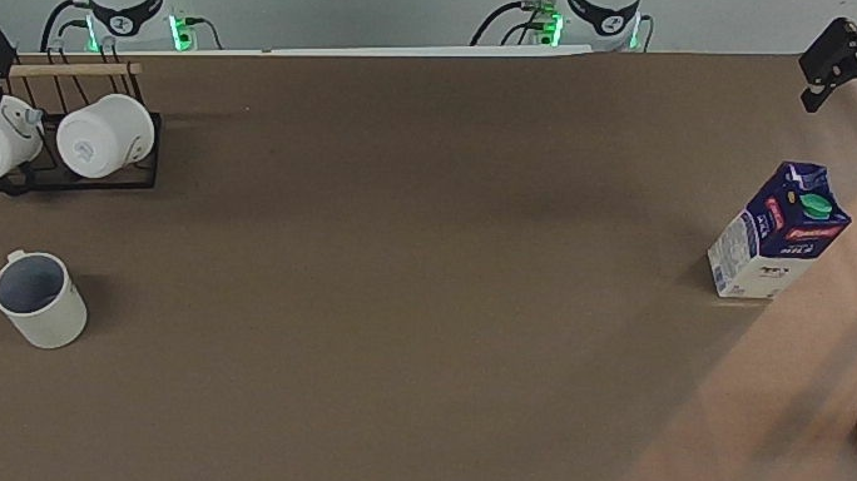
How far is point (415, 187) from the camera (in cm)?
109.9
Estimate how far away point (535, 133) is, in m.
1.159
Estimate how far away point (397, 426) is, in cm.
89.0
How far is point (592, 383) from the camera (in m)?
0.926
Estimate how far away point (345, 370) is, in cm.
93.0
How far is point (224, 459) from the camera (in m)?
0.865
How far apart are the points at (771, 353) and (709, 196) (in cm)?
23.9
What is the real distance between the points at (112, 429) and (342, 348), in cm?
28.1
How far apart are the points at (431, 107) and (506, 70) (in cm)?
14.9
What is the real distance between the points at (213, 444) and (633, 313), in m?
0.541
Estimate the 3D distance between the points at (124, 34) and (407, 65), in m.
0.481
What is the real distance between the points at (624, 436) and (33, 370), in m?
0.702
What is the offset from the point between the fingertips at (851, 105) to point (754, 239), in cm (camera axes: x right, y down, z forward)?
-0.4, 13.9, 18.0
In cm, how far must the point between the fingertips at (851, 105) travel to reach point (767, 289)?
30.0
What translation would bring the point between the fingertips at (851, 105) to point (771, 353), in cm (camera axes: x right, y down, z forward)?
2.9, 28.1, 20.5
